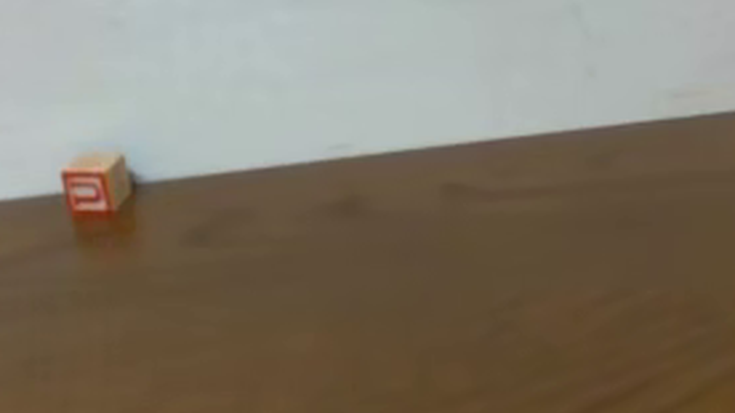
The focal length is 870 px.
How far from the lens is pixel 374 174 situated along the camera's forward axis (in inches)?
23.64

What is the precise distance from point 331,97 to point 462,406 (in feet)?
0.963

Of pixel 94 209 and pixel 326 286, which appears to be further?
pixel 94 209

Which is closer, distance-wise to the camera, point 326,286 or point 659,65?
point 326,286

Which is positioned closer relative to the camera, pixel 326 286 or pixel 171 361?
pixel 171 361

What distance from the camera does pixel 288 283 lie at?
1.577ft

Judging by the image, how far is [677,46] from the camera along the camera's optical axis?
636 mm

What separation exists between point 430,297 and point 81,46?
28.2cm

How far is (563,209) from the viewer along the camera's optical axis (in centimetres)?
53.6

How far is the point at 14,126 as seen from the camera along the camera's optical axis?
0.587 m

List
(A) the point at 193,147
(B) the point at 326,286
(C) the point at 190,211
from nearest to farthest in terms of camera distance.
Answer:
(B) the point at 326,286
(C) the point at 190,211
(A) the point at 193,147

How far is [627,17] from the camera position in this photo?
0.621 m

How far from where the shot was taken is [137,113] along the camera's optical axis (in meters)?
0.595

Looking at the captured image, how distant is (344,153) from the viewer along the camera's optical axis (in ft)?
2.072

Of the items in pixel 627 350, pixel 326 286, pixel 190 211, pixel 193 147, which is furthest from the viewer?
pixel 193 147

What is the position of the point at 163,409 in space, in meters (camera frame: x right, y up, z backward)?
(-0.089, -0.091, -0.394)

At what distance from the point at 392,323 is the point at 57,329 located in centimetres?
17.1

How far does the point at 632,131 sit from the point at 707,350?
27.7 centimetres

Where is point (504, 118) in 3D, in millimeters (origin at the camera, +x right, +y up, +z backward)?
(103, 65, -639)

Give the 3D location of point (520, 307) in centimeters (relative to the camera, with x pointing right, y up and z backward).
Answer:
(8.0, -5.2, -44.0)

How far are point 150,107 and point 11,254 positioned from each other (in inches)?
5.07

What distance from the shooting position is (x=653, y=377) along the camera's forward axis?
0.381 m

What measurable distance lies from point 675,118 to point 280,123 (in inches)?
11.96
